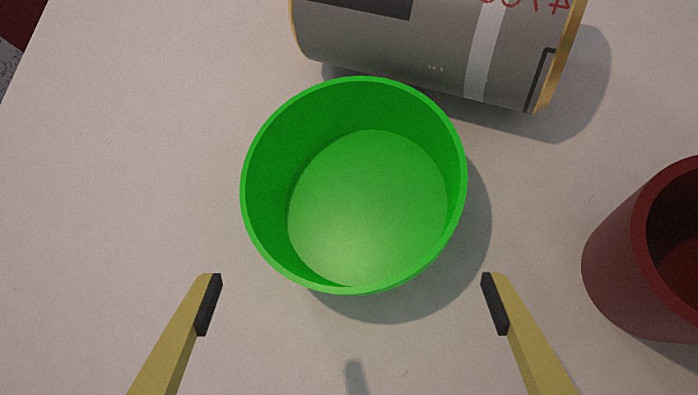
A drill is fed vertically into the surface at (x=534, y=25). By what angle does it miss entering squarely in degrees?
32°

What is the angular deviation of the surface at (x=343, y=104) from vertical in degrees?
7°

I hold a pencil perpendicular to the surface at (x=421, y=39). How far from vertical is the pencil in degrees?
58°

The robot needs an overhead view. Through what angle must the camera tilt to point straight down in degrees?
21°

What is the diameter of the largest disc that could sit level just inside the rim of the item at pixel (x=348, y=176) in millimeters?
90 millimeters

